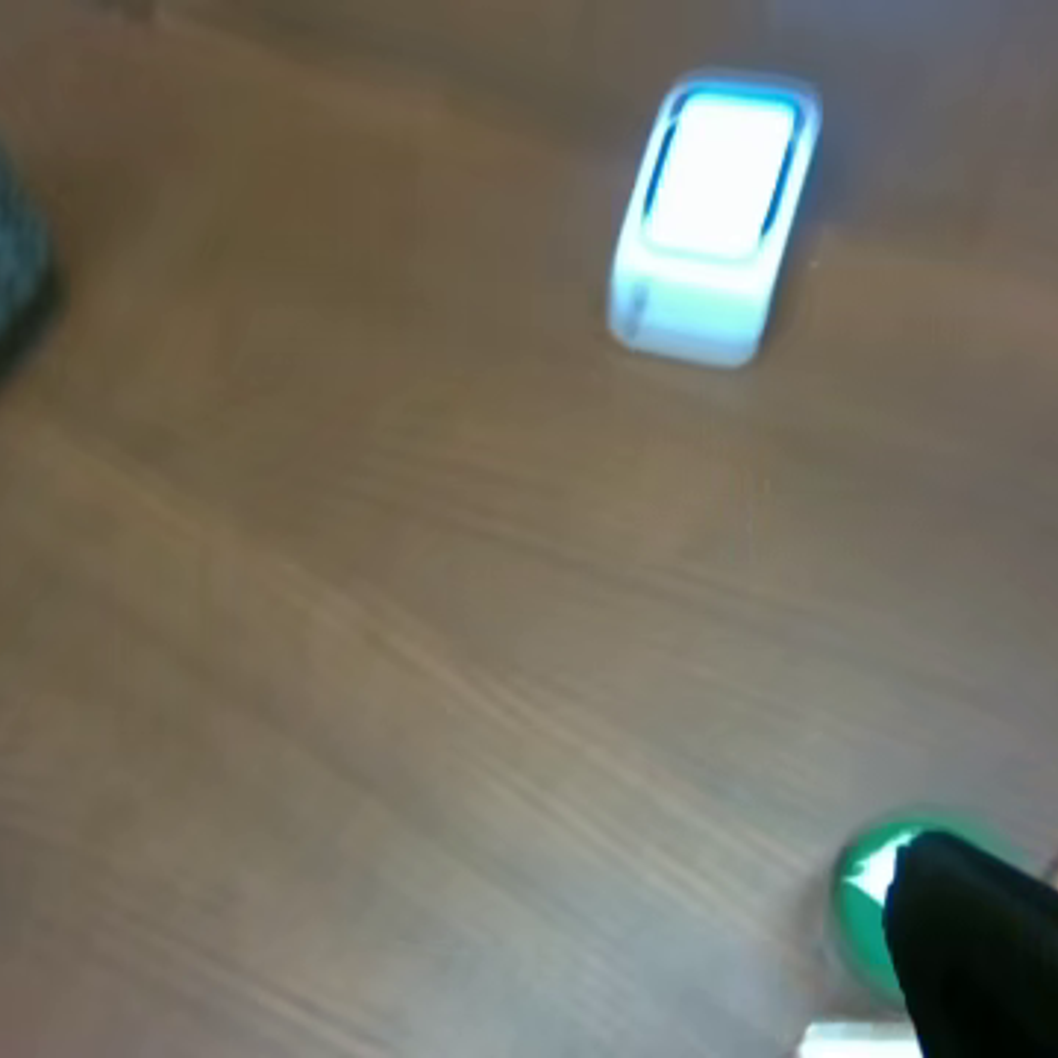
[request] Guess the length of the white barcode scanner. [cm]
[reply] Approx. 16.1 centimetres.
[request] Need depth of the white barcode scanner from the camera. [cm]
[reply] Approx. 53.1 centimetres.
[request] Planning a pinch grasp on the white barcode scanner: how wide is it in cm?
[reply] Approx. 8.6 centimetres.
